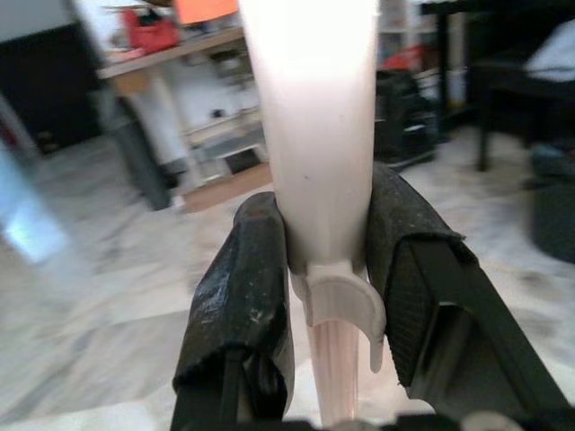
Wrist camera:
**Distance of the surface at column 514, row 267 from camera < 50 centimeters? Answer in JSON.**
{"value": false}

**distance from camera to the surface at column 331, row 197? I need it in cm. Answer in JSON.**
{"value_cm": 7.3}

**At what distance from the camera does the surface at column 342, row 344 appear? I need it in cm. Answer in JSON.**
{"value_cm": 10.3}

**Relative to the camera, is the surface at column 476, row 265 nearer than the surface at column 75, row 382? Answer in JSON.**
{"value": true}

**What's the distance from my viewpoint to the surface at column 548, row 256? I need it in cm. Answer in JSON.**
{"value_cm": 102.2}

